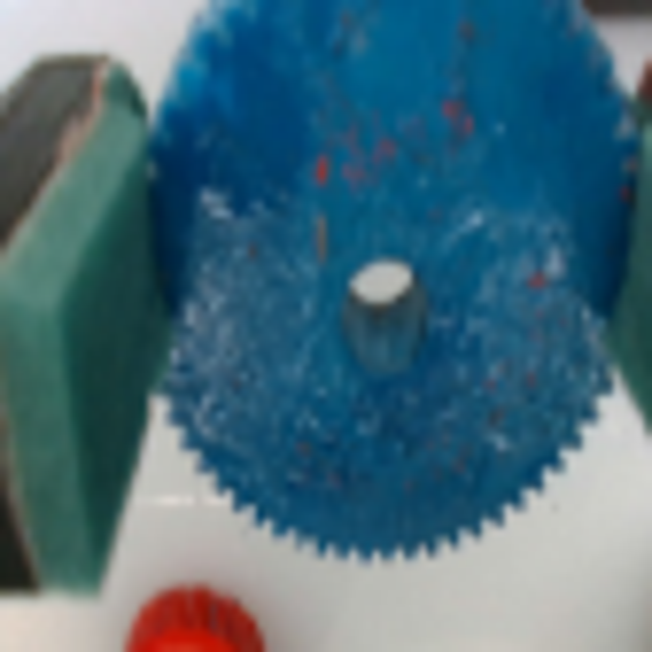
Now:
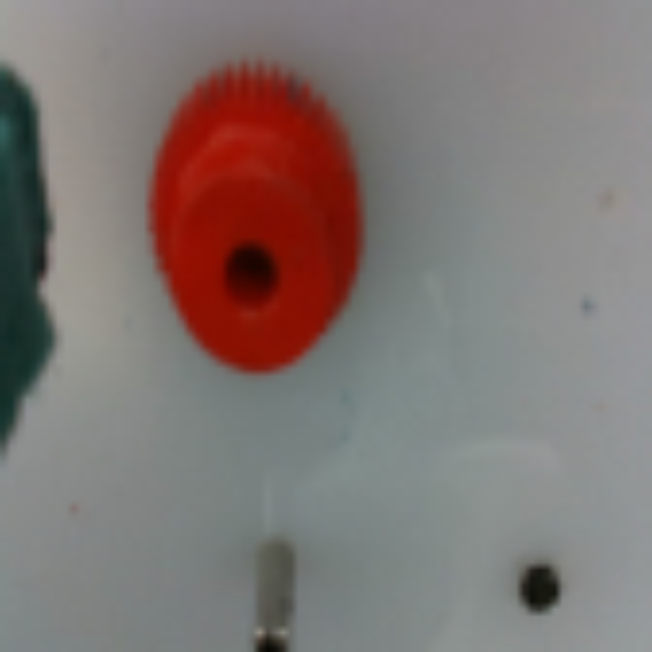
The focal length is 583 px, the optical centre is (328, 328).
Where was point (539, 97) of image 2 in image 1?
out of view
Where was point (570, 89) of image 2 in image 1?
out of view
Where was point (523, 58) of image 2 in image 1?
out of view
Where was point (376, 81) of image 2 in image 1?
out of view
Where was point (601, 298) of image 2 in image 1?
out of view
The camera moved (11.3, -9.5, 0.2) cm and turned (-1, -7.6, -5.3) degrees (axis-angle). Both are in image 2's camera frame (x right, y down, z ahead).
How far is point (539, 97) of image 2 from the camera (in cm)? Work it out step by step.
Match in image 1: out of view, so can't triangulate
Estimated depth ~ 23.1 cm
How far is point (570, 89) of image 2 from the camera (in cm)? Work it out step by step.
Match in image 1: out of view, so can't triangulate
Estimated depth ~ 22.8 cm
